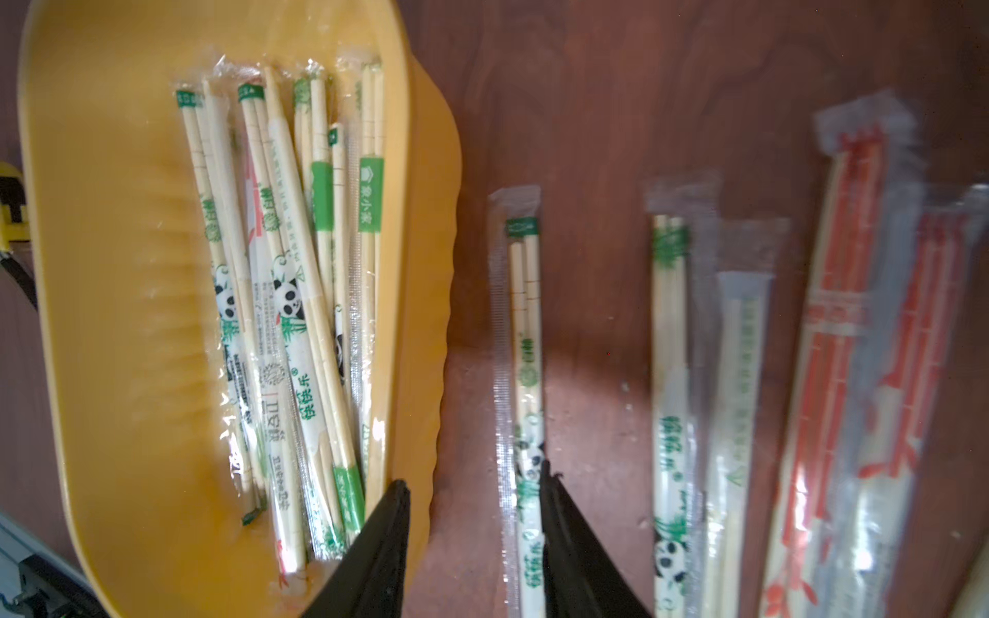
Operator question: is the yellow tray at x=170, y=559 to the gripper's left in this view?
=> yes
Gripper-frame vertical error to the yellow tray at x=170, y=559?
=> 3.4 inches down
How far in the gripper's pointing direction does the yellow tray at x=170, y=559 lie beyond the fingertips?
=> 1.3 inches
